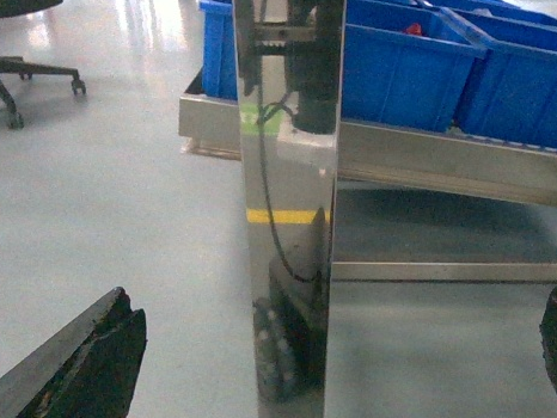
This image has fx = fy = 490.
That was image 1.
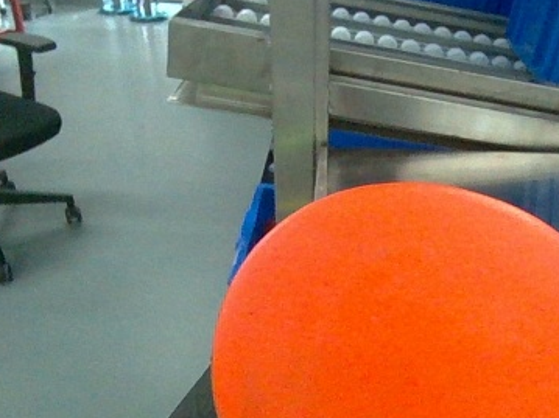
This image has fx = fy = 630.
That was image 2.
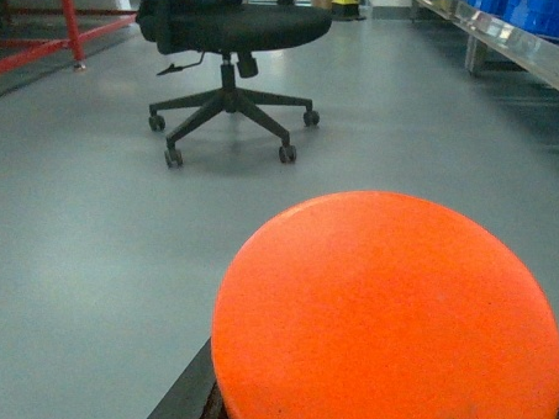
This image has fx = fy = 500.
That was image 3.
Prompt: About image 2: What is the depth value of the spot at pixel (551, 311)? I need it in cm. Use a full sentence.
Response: Judging by eye, the spot at pixel (551, 311) is 6.2 cm from the camera.

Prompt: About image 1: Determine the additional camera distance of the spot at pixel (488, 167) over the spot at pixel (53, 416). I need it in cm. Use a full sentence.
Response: The difference in camera distance, the spot at pixel (488, 167) minus the spot at pixel (53, 416), is 76.9 cm.

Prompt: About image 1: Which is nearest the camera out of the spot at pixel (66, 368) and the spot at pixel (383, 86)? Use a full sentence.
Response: Comparing the spot at pixel (66, 368) with the spot at pixel (383, 86), the nearer to the camera is the spot at pixel (66, 368).

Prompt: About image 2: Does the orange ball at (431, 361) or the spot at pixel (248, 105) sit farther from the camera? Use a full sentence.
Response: Comparing the orange ball at (431, 361) with the spot at pixel (248, 105), the object at greater depth is the spot at pixel (248, 105).

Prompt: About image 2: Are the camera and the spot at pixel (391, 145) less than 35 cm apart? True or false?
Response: false

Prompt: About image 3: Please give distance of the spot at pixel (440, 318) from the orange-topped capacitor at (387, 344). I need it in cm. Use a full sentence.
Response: Measured point to point, the spot at pixel (440, 318) and the orange-topped capacitor at (387, 344) are 0.8 cm apart.

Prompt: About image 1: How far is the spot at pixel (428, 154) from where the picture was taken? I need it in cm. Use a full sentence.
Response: Looking through the camera, the spot at pixel (428, 154) is about 83.1 cm away.

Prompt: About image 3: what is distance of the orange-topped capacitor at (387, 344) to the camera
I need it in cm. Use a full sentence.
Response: The camera is separated from the orange-topped capacitor at (387, 344) by 6.1 cm.

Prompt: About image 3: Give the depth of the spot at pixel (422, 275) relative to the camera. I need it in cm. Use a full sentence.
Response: In camera coordinates, the spot at pixel (422, 275) has a depth of 6.4 cm.

